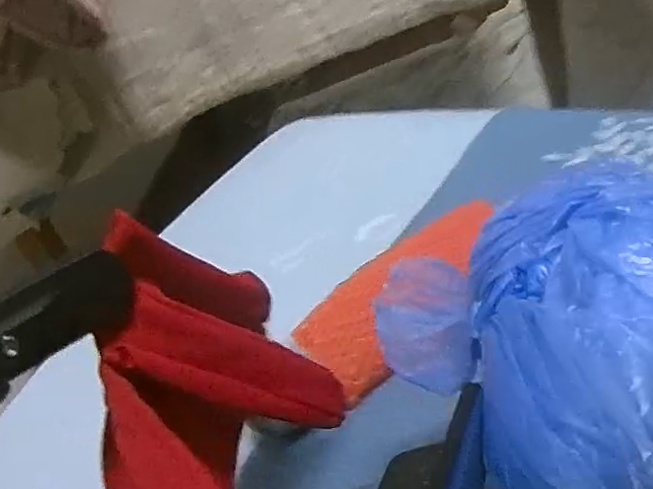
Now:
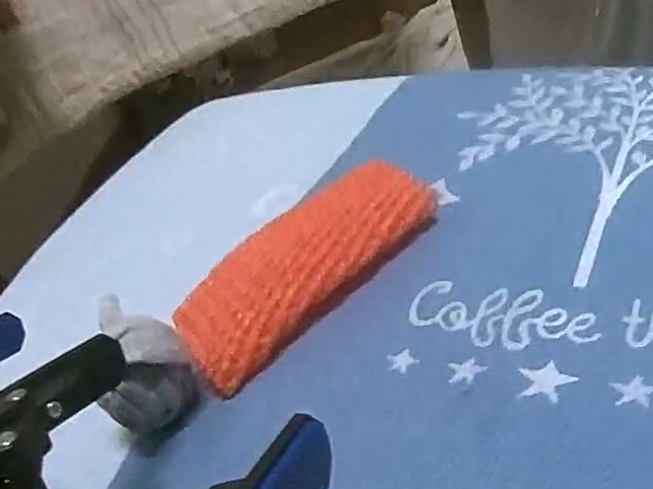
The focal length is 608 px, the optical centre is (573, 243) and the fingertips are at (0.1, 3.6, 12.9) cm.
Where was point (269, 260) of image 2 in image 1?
[382, 289]
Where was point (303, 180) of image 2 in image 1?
[403, 211]
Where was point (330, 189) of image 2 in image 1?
[433, 224]
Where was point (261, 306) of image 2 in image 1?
[377, 330]
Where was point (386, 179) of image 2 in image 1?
[484, 218]
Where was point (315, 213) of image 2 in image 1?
[421, 247]
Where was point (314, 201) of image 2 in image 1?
[419, 234]
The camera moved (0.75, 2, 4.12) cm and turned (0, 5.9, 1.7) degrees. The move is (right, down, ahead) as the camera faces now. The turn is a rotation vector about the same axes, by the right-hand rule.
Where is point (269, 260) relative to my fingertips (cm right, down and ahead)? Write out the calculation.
Match in image 1: (382, 289)
Lens distortion: too large to triangulate
Depth by eye ~ 24.2 cm
Right of the camera ~ -13.3 cm
Down from the camera ~ 0.8 cm
From the fingertips = (right, down, depth) - fingertips = (-13.3, 0.8, 24.2) - (0.1, 3.6, 12.9) = (-13.4, -2.8, 11.3) cm
If I closed now, would that point be between the fingertips? no
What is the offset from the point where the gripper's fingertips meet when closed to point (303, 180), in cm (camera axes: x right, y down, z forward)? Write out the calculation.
Match in image 1: (403, 211)
Lens distortion: too large to triangulate
Depth by eye ~ 33.1 cm
Right of the camera ~ -15.9 cm
Down from the camera ~ -3.7 cm
From the fingertips = (right, down, depth) - fingertips = (-15.9, -3.7, 33.1) - (0.1, 3.6, 12.9) = (-16.0, -7.3, 20.2) cm
If I closed now, would that point be between the fingertips? no
